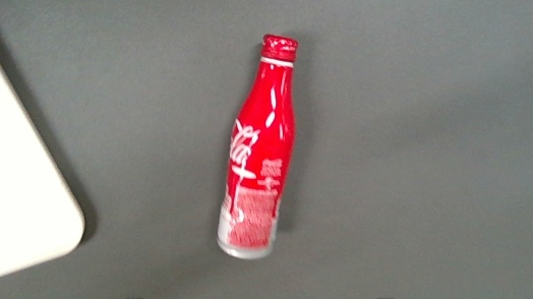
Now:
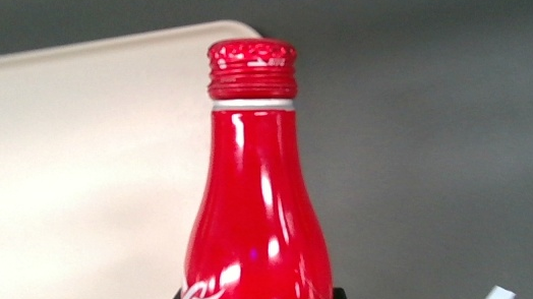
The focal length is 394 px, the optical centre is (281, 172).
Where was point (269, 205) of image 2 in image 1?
moved
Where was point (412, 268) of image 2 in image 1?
[162, 163]
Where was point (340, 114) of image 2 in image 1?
[43, 27]
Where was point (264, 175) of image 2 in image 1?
moved
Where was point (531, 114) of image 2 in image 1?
out of view
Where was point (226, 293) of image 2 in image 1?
moved
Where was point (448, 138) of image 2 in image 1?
[155, 32]
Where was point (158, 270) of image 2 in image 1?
out of view
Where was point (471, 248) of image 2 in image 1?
[210, 134]
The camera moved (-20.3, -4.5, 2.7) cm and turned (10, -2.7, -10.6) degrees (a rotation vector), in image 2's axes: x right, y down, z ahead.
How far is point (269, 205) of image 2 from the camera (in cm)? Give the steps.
Match in image 1: it moved, so can't triangulate
Estimated depth ≈ 12.2 cm
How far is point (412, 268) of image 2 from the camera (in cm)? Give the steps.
Match in image 1: (162, 163)
Lens distortion: small
Corrected for the turn = (162, 163) rotated by (-10, 2.7, 10.6) degrees = (179, 211)
Disparity in x = 179 − 412 = -233 px
Pixels from centre = 179 − 281 = -102 px
Depth = (focal length × move right − pixels from centre × move ahead) ÷ disparity = (394 × (-20.3) − (-102) × 2.7) ÷ (-233) = (-7998.2 − (-275.4)) ÷ (-233) = -7722.8 ÷ (-233) = 33.1 cm
